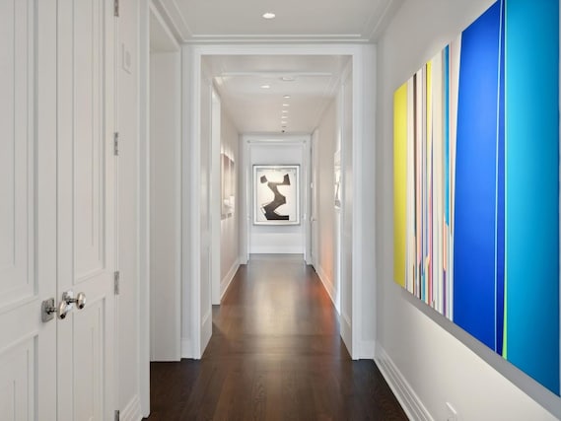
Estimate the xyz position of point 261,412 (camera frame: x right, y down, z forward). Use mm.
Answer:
(-111, 1198, 3036)

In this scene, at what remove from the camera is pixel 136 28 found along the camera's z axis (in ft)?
9.19

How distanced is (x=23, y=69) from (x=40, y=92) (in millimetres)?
112

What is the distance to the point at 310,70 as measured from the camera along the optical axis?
482 centimetres

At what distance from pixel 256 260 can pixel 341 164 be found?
21.2ft

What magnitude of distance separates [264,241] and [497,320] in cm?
1043

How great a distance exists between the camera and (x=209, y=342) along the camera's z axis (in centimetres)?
456

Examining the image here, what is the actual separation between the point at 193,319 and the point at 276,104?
357 cm

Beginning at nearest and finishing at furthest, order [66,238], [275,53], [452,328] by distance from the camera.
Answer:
[66,238], [452,328], [275,53]

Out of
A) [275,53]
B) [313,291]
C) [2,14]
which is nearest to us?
[2,14]

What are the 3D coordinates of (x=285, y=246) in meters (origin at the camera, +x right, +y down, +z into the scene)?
(0.12, 0.86, 12.06)

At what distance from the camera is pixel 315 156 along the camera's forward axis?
9148mm

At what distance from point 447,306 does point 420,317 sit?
0.62 meters

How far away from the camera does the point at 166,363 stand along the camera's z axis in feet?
13.0

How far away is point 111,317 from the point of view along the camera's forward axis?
2.37 metres

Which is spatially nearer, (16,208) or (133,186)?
(16,208)

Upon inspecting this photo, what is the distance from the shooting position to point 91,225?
2111 mm

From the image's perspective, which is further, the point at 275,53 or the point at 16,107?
the point at 275,53

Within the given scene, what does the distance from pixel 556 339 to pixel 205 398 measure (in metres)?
2.38

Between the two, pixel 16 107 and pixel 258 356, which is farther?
pixel 258 356

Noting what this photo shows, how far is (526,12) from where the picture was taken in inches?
61.3

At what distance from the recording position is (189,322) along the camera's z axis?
409 cm

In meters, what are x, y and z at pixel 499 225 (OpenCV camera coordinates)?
(0.74, 0.05, 1.73)
